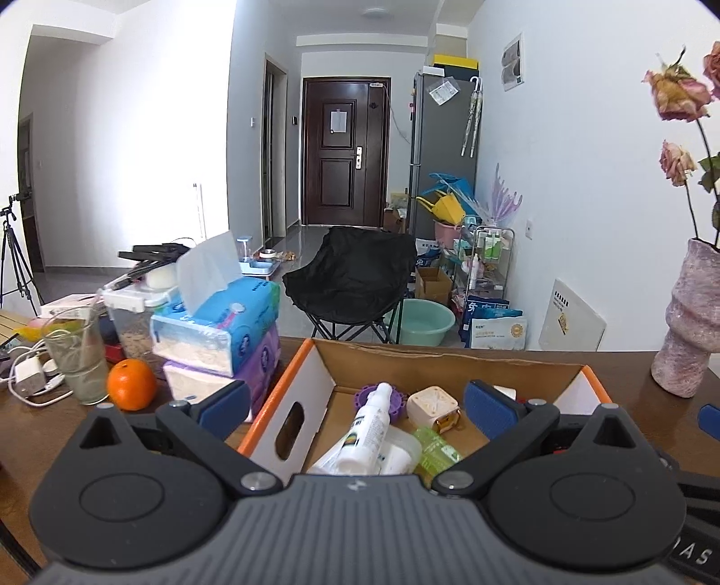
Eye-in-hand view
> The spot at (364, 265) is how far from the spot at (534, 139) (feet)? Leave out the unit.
4
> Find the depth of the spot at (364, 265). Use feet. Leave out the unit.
5
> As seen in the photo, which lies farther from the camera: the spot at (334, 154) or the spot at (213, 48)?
spot at (334, 154)
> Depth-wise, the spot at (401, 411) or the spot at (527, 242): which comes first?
spot at (401, 411)
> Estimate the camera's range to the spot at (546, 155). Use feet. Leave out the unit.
4
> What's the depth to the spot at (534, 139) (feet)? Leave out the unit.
5
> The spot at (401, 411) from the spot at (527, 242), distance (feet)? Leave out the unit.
5
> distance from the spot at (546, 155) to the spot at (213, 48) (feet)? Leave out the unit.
8
